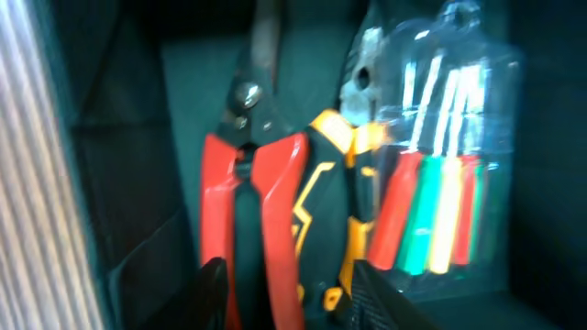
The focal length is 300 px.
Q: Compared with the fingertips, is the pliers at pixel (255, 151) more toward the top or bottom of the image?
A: The pliers at pixel (255, 151) is closer to the top edge than the fingertips.
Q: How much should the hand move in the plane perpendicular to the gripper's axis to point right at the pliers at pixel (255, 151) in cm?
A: 1.6 cm left and 2.0 cm up should do it.
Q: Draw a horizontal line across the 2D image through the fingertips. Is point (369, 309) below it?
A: Yes.
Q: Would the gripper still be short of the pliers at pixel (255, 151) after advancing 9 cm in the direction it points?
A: No
